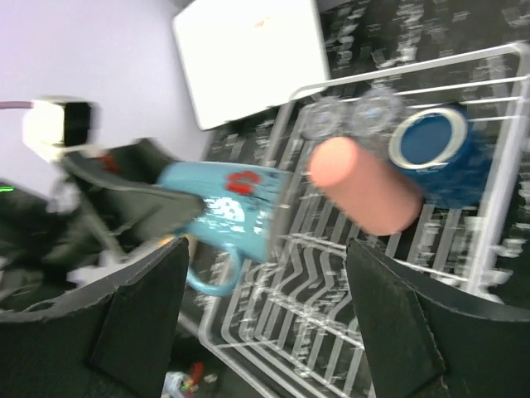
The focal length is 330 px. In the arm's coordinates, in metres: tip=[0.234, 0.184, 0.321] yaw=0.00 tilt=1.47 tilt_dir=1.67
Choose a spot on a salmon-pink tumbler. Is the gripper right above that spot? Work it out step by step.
Salmon-pink tumbler: at (382, 201)
Where the gripper would land: (467, 331)
Offset right in the image ≈ -0.023 m
Offset up in the image ≈ 0.130 m
Image right, in the arm's axes = (cos(yaw), sin(yaw)) = (cos(0.00), sin(0.00)) = (1.000, 0.000)
Image up, in the arm's axes = (-sin(yaw), cos(yaw)) = (0.000, 1.000)
Move = offset right * image right + offset up * image up = -0.023 * (1.000, 0.000) + 0.130 * (0.000, 1.000) = (-0.023, 0.130) m
Target = tip + move = (0.234, 0.184) + (-0.023, 0.130) = (0.211, 0.314) m
Length of the move = sqrt((-0.023)^2 + 0.130^2) = 0.132 m
Lined up (within 0.02 m)? 0.132 >= 0.02, so no
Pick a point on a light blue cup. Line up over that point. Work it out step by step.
Light blue cup: at (242, 221)
Where the gripper would land: (467, 331)
Offset right in the image ≈ -0.066 m
Offset up in the image ≈ 0.055 m
Image right, in the arm's axes = (cos(yaw), sin(yaw)) = (cos(0.00), sin(0.00)) = (1.000, 0.000)
Image up, in the arm's axes = (-sin(yaw), cos(yaw)) = (0.000, 1.000)
Move = offset right * image right + offset up * image up = -0.066 * (1.000, 0.000) + 0.055 * (0.000, 1.000) = (-0.066, 0.055) m
Target = tip + move = (0.234, 0.184) + (-0.066, 0.055) = (0.168, 0.239) m
Length of the move = sqrt((-0.066)^2 + 0.055^2) = 0.086 m
Lined up to begin with (within 0.02 m)? 0.086 >= 0.02, so no
